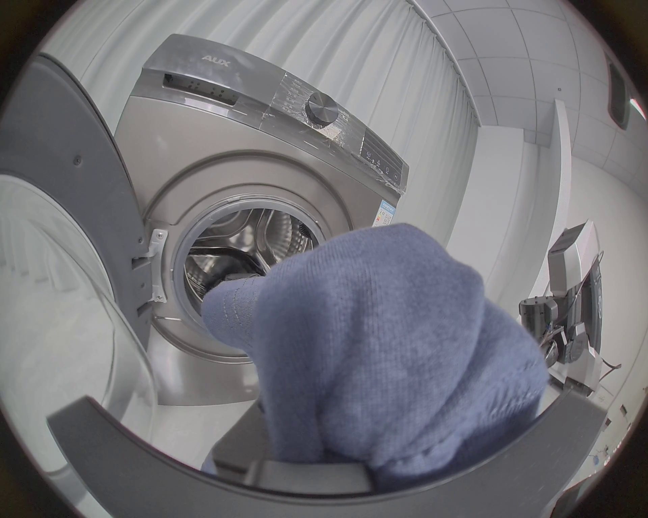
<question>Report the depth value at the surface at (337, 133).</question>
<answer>11.0 inches.</answer>
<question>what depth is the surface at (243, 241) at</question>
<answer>21.9 inches.</answer>
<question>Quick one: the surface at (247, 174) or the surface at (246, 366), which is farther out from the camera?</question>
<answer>The surface at (246, 366).</answer>
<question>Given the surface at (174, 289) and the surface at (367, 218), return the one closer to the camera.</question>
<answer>The surface at (174, 289).</answer>
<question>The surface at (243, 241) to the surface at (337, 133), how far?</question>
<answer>17.3 inches.</answer>
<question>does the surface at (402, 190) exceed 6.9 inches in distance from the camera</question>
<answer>Yes.</answer>
